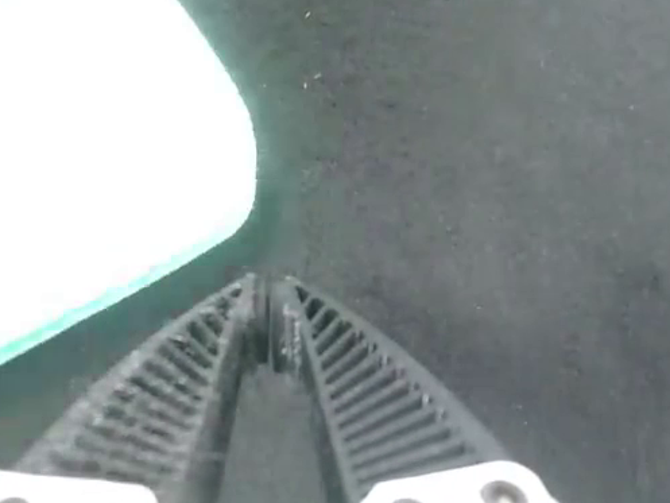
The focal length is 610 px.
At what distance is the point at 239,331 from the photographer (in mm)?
115

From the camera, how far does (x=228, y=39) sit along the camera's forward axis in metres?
0.219

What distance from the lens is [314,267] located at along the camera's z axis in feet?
0.626

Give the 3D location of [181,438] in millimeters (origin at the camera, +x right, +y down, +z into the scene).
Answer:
(-22, 27, 90)

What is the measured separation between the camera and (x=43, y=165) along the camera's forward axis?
175mm

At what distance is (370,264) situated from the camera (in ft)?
0.636

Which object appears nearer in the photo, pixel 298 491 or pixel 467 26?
pixel 298 491

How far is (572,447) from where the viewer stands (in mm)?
182

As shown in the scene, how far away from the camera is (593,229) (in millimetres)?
211

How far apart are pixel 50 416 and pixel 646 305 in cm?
18.2

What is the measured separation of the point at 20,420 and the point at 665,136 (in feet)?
0.764

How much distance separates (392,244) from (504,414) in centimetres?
6.0

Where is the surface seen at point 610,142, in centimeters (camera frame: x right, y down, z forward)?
(10.0, -4.0, 22.5)

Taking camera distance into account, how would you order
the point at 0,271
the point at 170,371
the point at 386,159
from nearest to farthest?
the point at 170,371 → the point at 0,271 → the point at 386,159

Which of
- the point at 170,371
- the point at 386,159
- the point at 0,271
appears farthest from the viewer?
the point at 386,159

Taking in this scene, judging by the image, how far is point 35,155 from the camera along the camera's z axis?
176 mm

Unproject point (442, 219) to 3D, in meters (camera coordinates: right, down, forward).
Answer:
(0.036, -0.011, 0.204)

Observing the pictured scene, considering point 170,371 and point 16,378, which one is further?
point 16,378

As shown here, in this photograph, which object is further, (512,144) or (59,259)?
(512,144)

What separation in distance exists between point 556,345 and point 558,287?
1.9 cm

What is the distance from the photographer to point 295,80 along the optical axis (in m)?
0.217

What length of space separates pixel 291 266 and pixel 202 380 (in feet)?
0.302

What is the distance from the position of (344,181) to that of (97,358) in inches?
3.67
